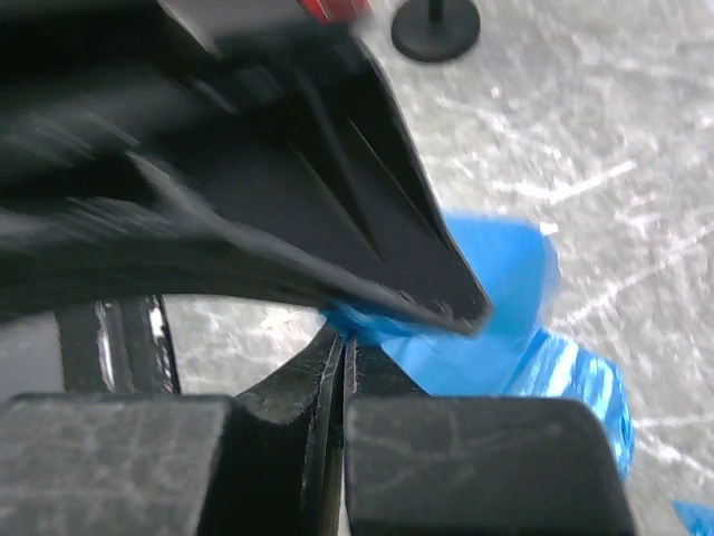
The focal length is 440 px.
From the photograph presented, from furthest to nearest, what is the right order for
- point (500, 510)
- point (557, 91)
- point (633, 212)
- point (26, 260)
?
point (557, 91) → point (633, 212) → point (26, 260) → point (500, 510)

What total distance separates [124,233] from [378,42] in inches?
21.87

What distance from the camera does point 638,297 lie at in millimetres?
431

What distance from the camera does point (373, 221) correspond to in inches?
4.25

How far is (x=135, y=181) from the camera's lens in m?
0.079

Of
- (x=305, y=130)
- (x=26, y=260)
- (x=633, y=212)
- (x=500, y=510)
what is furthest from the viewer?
(x=633, y=212)

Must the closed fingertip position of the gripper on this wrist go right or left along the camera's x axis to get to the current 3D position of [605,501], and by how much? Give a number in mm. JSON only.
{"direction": "right", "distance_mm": 21}

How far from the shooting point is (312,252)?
95mm

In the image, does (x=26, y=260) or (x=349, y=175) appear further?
(x=349, y=175)

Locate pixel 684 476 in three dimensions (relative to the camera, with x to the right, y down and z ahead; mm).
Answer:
(283, 186, 385)

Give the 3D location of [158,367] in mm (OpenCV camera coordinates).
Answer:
(-221, 109, 467)

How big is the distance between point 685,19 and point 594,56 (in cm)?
11.6

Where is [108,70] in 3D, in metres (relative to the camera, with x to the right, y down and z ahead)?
(-0.045, -0.034, 0.076)

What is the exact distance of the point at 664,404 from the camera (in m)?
0.402

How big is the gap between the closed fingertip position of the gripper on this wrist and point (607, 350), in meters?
0.367

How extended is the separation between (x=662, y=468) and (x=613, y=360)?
0.099 metres

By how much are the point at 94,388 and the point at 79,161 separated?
485 mm

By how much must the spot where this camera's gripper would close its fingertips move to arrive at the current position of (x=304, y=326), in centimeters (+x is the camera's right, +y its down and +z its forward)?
(-5.9, 4.5, 31.3)

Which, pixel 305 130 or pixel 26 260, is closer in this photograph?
pixel 26 260

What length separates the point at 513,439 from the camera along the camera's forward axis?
3.2 centimetres

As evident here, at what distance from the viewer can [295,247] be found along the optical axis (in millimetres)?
92

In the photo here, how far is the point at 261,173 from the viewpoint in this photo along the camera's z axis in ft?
0.319

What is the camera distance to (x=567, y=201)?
46.7 centimetres

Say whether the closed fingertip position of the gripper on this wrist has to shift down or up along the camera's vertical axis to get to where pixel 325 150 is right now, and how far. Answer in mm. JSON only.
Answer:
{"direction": "up", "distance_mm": 46}

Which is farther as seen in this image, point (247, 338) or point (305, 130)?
point (247, 338)

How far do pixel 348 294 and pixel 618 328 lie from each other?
0.412 meters

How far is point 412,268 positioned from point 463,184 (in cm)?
39.6
